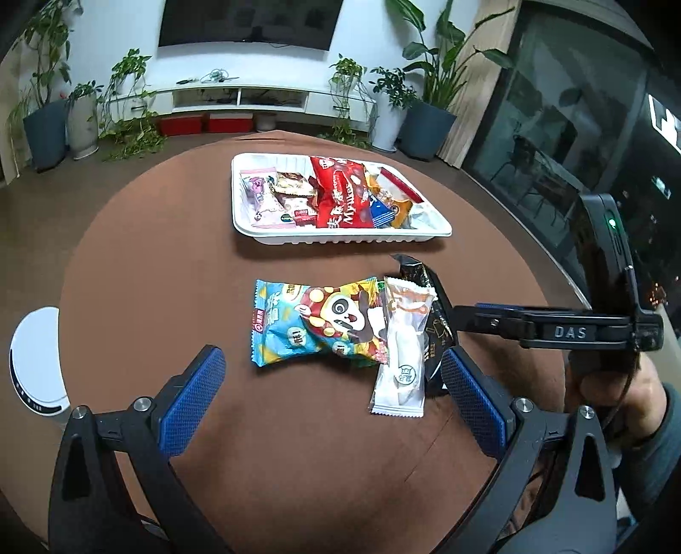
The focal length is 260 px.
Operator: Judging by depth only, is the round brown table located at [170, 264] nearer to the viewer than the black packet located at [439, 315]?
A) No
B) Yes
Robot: A
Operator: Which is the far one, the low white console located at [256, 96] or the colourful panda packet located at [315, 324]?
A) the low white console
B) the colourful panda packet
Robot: A
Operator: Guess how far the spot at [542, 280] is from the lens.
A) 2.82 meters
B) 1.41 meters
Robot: B
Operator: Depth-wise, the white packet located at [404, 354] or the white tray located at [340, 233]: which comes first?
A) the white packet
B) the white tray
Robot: A
